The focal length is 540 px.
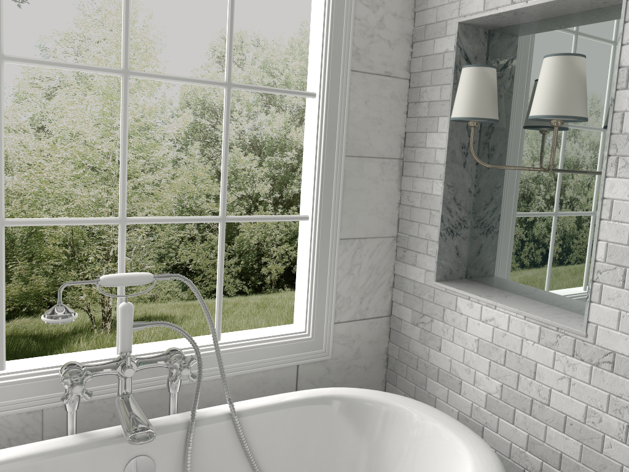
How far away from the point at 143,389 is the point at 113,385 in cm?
11

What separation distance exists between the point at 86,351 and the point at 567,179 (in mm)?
1892

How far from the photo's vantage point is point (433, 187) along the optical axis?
2.36 meters

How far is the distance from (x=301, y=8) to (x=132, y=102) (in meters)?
2.77

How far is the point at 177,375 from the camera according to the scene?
182cm

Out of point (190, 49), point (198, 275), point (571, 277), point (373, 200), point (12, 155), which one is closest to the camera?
point (571, 277)

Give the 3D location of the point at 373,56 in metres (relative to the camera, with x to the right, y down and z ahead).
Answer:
(0.26, -0.68, 2.37)

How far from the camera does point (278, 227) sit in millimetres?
8042

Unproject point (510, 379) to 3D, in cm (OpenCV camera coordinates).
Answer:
(73, 62, 202)

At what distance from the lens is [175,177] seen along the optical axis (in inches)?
282

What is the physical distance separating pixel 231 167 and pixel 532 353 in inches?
237

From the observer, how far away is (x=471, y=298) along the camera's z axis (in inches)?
85.9

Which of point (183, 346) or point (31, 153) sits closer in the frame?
point (183, 346)

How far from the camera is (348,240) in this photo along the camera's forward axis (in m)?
2.44

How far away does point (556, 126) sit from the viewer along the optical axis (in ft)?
5.91

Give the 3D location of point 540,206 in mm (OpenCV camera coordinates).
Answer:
(878, -24, 2118)

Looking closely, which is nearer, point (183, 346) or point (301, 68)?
point (183, 346)

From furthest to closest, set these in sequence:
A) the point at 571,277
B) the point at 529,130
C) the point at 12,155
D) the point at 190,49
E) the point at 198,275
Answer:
the point at 198,275, the point at 190,49, the point at 12,155, the point at 529,130, the point at 571,277

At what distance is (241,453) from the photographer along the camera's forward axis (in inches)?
76.4

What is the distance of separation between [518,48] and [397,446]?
1.63 meters

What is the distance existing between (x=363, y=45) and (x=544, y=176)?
92cm

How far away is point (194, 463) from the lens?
1853 mm

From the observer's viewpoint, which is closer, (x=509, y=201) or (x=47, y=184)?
(x=509, y=201)
